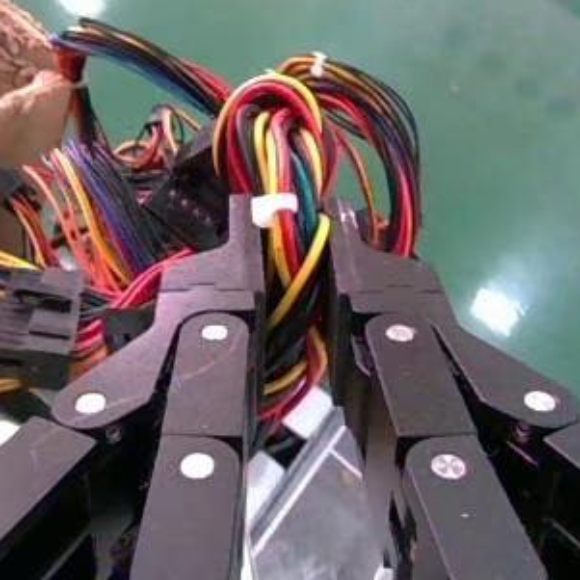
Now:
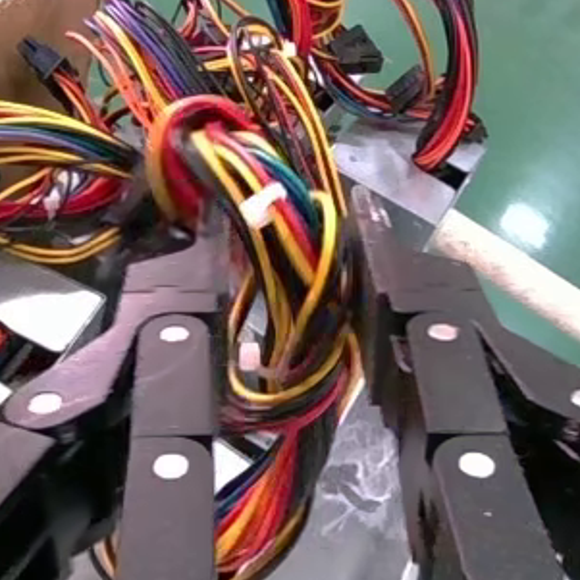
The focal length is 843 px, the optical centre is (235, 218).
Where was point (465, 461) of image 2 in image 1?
on the gripper
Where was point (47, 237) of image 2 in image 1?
out of view
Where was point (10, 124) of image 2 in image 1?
out of view
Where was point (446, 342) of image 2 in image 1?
on the gripper
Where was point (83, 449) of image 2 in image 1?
on the gripper
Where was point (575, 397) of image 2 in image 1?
on the gripper
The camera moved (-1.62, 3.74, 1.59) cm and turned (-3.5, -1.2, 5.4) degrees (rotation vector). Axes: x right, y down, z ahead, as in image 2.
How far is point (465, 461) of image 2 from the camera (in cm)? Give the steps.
Same point in image 1: it moves with the camera, so can't triangulate
Estimated depth ≈ 9.1 cm
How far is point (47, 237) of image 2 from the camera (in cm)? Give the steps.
Same point in image 1: out of view, so can't triangulate
Estimated depth ≈ 30.5 cm
